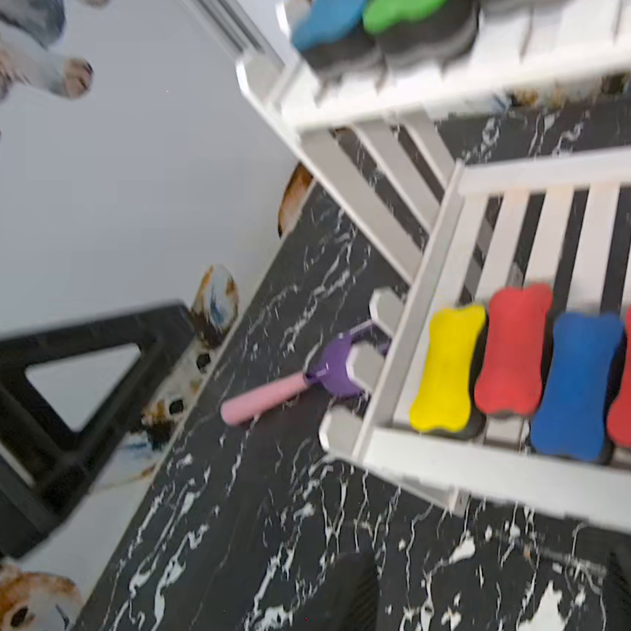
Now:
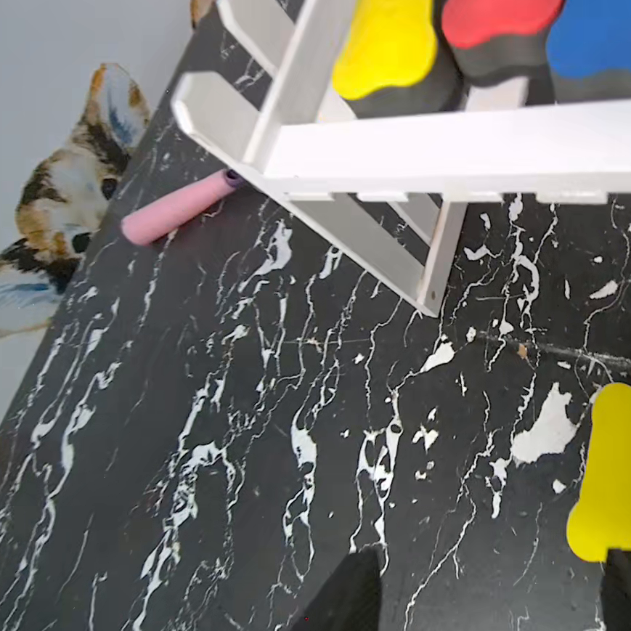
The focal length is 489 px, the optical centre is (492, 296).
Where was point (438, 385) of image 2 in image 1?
[462, 575]
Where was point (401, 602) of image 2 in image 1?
out of view
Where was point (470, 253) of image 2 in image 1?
hidden
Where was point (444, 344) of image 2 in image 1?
[468, 539]
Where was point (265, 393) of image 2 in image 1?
[326, 566]
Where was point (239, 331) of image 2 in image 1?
[308, 509]
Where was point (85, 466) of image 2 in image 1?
[173, 618]
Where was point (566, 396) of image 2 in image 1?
[558, 595]
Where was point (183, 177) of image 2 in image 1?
[268, 368]
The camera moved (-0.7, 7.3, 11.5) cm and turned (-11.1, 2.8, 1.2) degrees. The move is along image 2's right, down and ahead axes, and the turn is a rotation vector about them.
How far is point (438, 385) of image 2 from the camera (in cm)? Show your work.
Match in image 1: (462, 575)
Lens distortion: small, but non-square pixels can throw off triangulation
Estimated depth: about 27.8 cm
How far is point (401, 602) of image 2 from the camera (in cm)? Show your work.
Match in image 1: out of view, so can't triangulate
Estimated depth: about 24.5 cm
